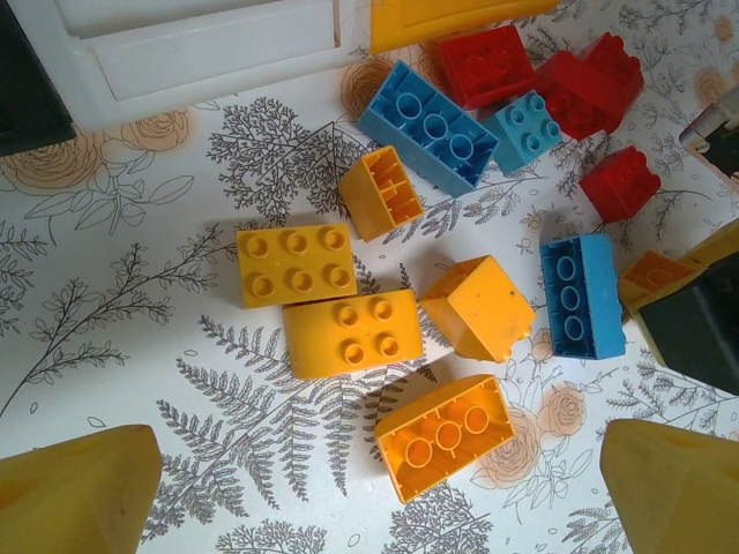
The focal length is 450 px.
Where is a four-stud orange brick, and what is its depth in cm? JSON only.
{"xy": [350, 332], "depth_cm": 19.3}
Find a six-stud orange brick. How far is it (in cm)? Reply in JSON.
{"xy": [295, 263], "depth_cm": 18.7}
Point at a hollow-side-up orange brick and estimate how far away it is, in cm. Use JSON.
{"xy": [445, 435], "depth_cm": 20.5}
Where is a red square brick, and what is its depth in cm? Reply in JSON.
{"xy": [486, 65], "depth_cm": 22.8}
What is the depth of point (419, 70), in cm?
23.9
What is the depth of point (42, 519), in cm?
6.3
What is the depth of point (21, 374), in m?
0.17
